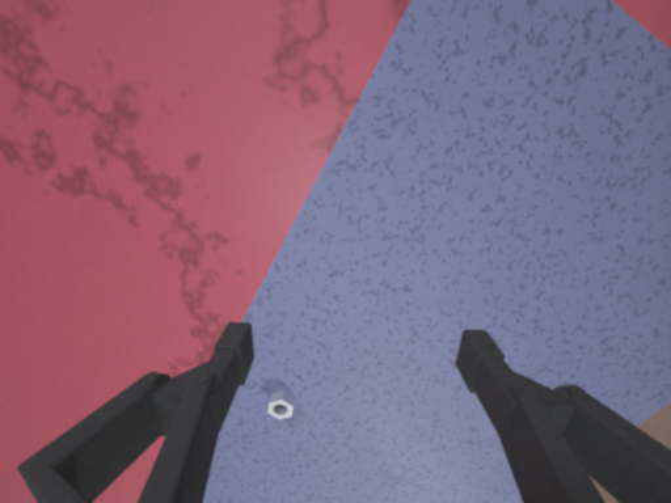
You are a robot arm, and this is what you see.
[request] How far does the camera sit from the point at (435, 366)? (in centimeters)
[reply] 22.6 centimeters.
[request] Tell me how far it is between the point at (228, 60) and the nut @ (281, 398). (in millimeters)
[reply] 232 millimeters.
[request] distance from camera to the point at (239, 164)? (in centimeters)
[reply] 17.3 centimeters.
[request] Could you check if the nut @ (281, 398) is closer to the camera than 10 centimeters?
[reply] No.
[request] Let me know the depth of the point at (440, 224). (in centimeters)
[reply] 18.3 centimeters.
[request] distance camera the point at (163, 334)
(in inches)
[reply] 8.7 inches.
